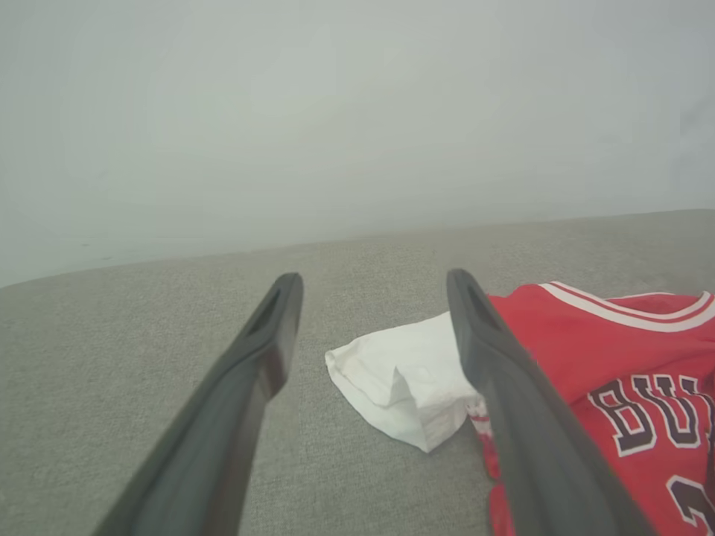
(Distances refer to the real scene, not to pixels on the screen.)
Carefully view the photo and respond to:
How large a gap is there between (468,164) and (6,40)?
653 mm

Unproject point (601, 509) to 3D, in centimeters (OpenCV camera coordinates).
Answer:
(3.3, 3.3, 4.6)

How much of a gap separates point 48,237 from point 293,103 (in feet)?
1.437

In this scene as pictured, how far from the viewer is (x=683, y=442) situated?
0.182 meters

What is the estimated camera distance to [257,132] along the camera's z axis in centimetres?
54.5

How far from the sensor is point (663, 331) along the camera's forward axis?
0.807ft

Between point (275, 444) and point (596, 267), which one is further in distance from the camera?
point (596, 267)

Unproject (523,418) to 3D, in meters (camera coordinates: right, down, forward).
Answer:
(0.029, 0.026, 0.061)

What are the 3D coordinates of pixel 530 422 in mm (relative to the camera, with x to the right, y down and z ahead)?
(29, 26, 60)

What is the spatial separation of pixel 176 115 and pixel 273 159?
141 mm

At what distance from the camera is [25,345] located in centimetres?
31.6

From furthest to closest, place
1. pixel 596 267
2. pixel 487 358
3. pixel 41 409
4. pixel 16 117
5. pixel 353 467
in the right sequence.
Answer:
pixel 16 117
pixel 596 267
pixel 41 409
pixel 353 467
pixel 487 358

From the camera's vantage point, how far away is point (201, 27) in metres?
0.467

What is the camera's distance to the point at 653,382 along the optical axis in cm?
22.1

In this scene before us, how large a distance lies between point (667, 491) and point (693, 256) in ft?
1.124

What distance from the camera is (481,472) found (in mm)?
204

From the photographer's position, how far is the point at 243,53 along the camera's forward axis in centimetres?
48.9

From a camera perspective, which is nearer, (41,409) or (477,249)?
(41,409)

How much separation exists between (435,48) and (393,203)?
247 millimetres

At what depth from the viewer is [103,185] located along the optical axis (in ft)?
1.842

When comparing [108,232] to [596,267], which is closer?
[596,267]

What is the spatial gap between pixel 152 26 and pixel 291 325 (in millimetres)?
540

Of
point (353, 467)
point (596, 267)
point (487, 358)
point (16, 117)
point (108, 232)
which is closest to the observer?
point (487, 358)
